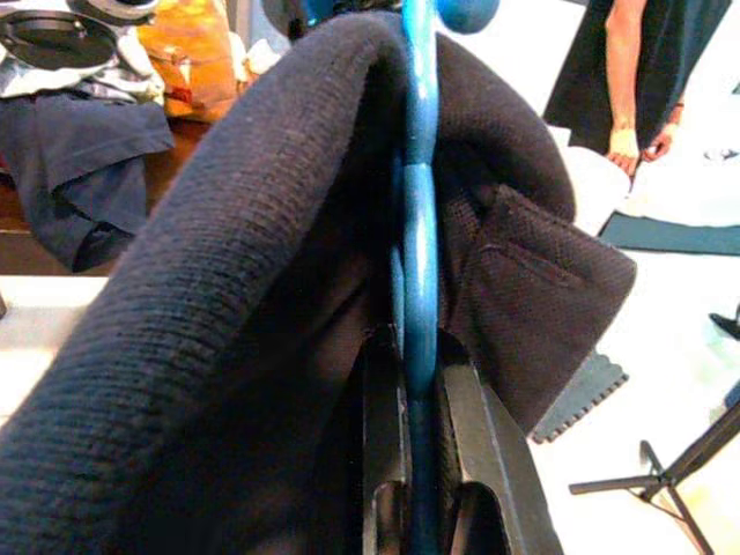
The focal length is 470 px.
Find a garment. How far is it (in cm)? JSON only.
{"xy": [73, 149], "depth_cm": 52.3}
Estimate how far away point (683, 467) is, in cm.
98.1
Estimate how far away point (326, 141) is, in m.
0.07
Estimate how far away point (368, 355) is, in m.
0.09
